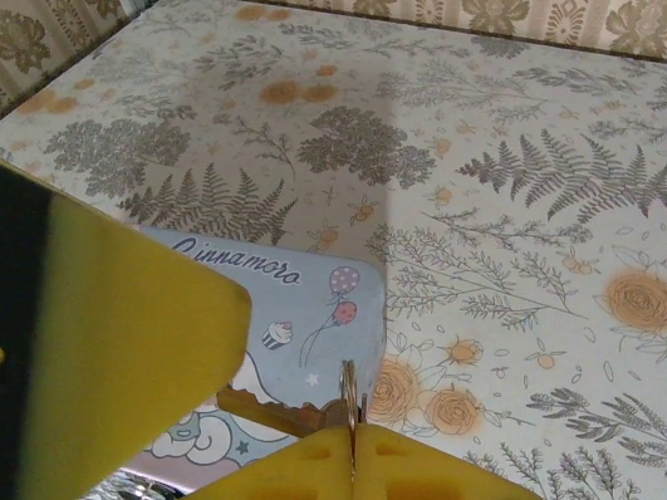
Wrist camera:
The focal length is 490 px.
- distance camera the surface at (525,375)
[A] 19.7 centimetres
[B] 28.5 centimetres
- B
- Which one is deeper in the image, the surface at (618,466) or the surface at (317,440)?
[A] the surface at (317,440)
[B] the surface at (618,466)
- B
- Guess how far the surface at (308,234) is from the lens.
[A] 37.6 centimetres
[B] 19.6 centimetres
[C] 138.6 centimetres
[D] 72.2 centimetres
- A
